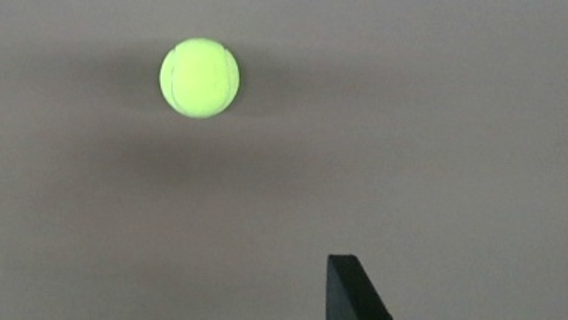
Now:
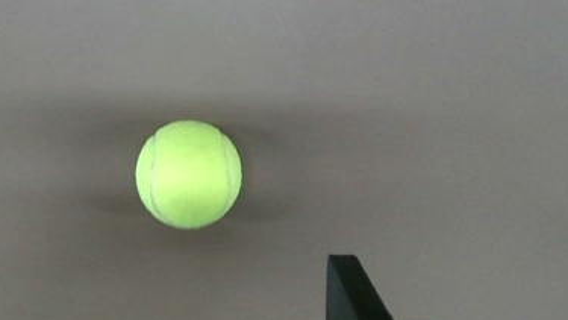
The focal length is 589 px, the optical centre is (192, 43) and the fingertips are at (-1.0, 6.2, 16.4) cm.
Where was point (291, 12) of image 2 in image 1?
out of view
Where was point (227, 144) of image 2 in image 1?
[228, 56]
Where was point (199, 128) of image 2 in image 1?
[208, 43]
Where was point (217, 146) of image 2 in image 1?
[221, 56]
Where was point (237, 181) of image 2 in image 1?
[235, 82]
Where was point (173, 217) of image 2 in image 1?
[187, 107]
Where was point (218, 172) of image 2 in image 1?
[222, 75]
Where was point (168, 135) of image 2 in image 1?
[185, 48]
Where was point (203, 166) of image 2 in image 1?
[211, 70]
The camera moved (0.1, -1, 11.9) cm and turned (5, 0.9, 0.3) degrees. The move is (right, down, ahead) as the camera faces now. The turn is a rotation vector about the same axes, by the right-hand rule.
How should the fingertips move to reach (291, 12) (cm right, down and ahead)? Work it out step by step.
In image 1: out of view, so can't triangulate
Depth by eye ≈ 38.8 cm
Right of the camera = (x - centre x) × depth / focal length = (291 - 192) × 38.8 / 589 = 6.5 cm
Down from the camera = (y - centre y) × depth / focal length = (12 - 43) × 38.8 / 589 = -2.0 cm
Offset = (right, down, depth) - fingertips = (6.5, -2.0, 38.8) - (-1.0, 6.2, 16.4) = (7.5, -8.2, 22.4) cm
If I closed now, would that point be between the fingertips? no
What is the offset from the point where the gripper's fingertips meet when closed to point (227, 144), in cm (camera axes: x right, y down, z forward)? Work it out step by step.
In image 1: (228, 56)
Lens distortion: small
With the camera's turn undone = (228, 56) rotated by (-5, -0.9, -0.3) degrees = (219, 107)
Shift in y = 107 - 144 = -37 px
Pixels from centre = 107 - 43 = 64 px
Depth = (focal length × move down - pixels from centre × move ahead) / shift = (589 × (-1) - 64 × 11.9) / (-37) = (-589 - 761.6) / (-37) = -1350.6 / (-37) = 36.5 cm
Right of the camera = (x - centre x) × depth / focal length = (227 - 192) × 36.5 / 589 = 2.2 cm
Down from the camera = (y - centre y) × depth / focal length = (144 - 43) × 36.5 / 589 = 6.3 cm
Offset = (right, down, depth) - fingertips = (2.2, 6.3, 36.5) - (-1.0, 6.2, 16.4) = (3.2, 0.1, 20.1) cm
If I closed now, would that point be between the fingertips? no
